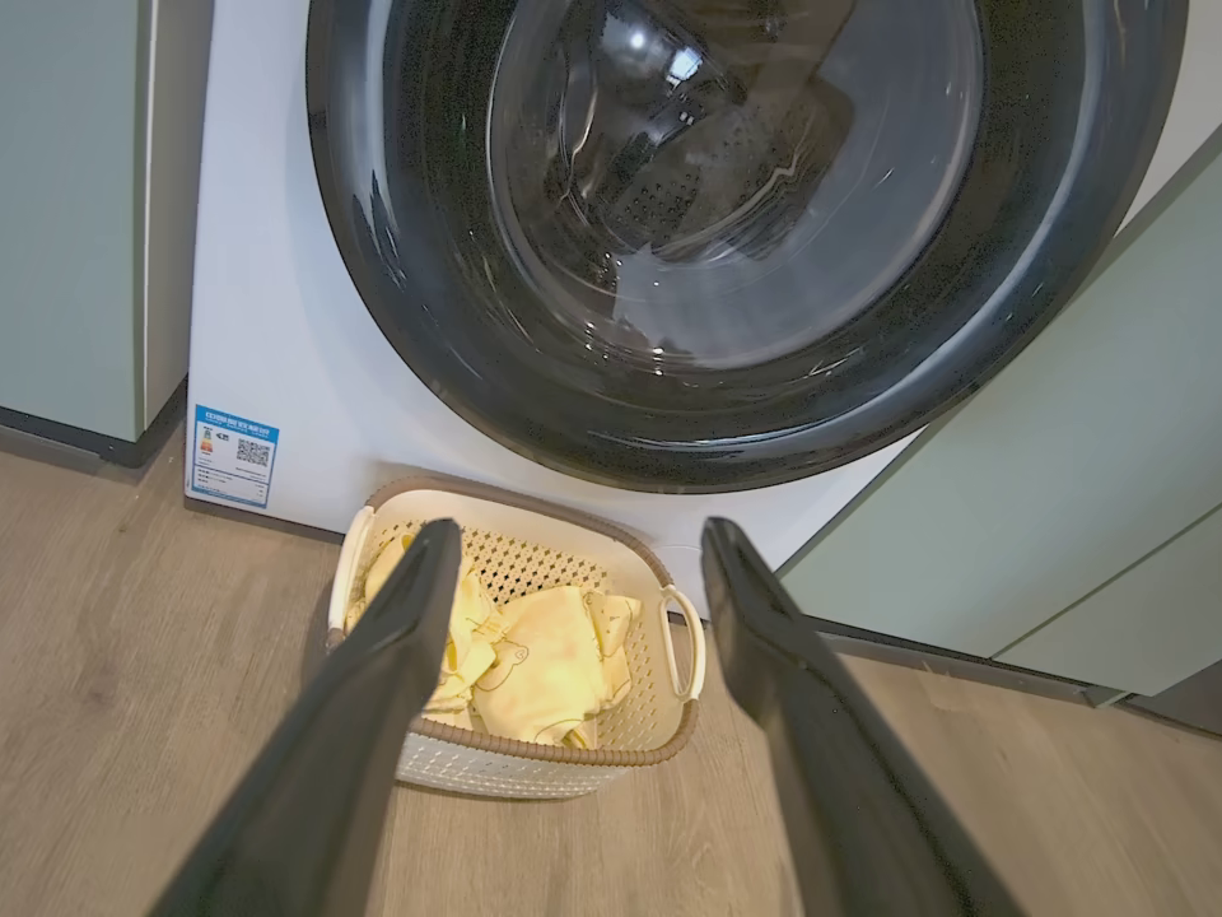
1. Can you tell how far the blue label sticker is from the camera?
1) 111.1cm
2) 55.0cm
2
2. How much is the width of the blue label sticker?
1) 7.3cm
2) 5.1cm
3) 3.5cm
1
3. If I'm looking through this camera, how far away is the basket?
1) 98.1cm
2) 62.7cm
2
